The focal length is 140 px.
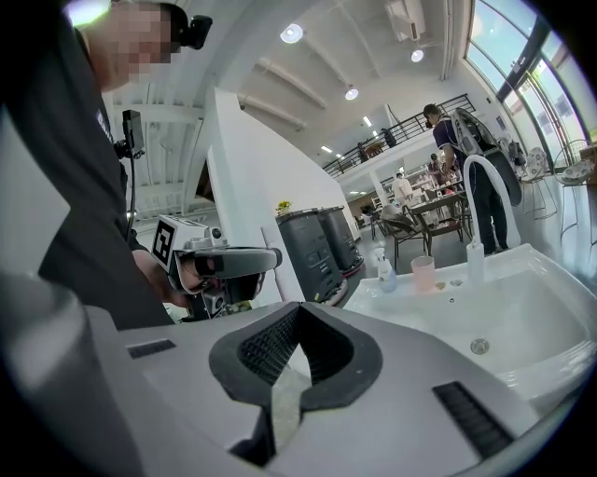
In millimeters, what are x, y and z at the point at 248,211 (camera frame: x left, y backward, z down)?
(318, -839, -145)

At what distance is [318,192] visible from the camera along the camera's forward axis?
3334mm

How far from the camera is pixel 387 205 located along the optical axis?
9.591ft

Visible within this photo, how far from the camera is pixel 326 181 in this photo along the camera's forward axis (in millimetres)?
3893

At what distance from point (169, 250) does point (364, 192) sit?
8452mm

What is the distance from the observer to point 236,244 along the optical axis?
889mm

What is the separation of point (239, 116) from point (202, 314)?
1.431 metres

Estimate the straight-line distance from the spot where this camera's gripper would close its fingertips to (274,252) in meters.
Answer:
0.069

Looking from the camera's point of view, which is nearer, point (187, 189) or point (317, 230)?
point (317, 230)

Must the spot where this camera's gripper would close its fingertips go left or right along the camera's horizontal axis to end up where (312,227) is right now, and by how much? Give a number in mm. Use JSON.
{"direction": "right", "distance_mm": 142}

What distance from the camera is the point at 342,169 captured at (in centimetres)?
621.5

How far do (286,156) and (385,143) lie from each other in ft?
15.784

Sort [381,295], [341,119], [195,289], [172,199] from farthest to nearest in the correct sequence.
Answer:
[341,119]
[172,199]
[381,295]
[195,289]

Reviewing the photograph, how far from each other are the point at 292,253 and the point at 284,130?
22.576 ft

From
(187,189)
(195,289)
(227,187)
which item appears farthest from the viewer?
(187,189)

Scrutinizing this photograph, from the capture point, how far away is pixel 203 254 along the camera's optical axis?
0.492 feet

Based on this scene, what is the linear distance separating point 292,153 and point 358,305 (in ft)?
11.193

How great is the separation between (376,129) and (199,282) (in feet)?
30.223

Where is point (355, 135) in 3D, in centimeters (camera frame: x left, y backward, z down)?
(-285.9, -610.1, -507.8)

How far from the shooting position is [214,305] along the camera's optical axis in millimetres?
163

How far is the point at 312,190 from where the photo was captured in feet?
10.416

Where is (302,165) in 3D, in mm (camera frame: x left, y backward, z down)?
(-64, -3203, -1668)

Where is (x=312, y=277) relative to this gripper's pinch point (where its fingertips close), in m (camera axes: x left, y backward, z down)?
(-0.118, -1.168, 0.344)

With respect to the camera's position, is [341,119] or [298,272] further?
[341,119]

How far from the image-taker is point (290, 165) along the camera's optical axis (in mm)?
2829

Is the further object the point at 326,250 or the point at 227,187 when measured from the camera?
the point at 326,250

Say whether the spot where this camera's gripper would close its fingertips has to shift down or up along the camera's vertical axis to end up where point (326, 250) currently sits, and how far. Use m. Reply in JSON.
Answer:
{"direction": "down", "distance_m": 0.118}
